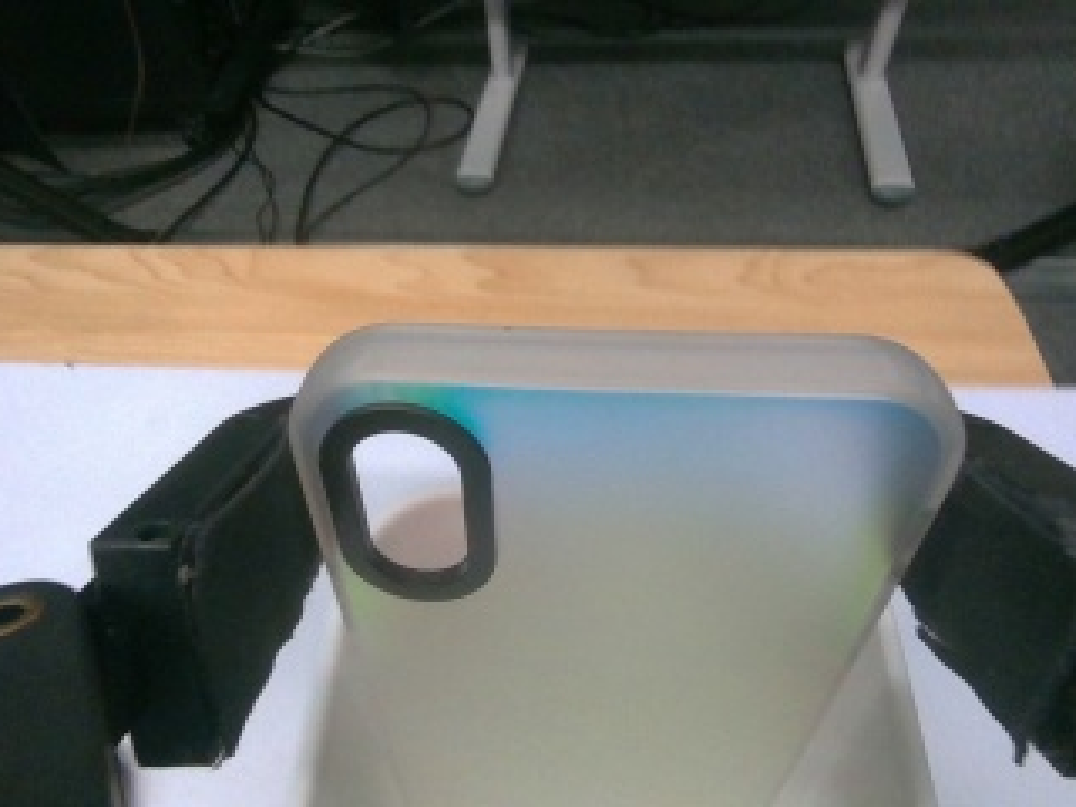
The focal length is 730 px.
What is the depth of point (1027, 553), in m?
0.07
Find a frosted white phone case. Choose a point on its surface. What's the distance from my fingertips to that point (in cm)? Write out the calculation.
Where the fingertips would meet: pixel (584, 444), depth: about 11.2 cm
Frosted white phone case: pixel (600, 664), depth: about 9.1 cm
Ahead = object depth - fingertip depth = 9.1 - 11.2 = -2.1 cm
Right of the fingertips: about 0.0 cm
Down from the fingertips: about 2.6 cm
Straight-line distance = sqrt(ahead^2 + right^2 + down^2) = sqrt((-2.1)^2 + 0.0^2 + 2.6^2) = 3.3 cm
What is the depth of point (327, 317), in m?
0.34
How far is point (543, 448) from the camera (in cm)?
7.2
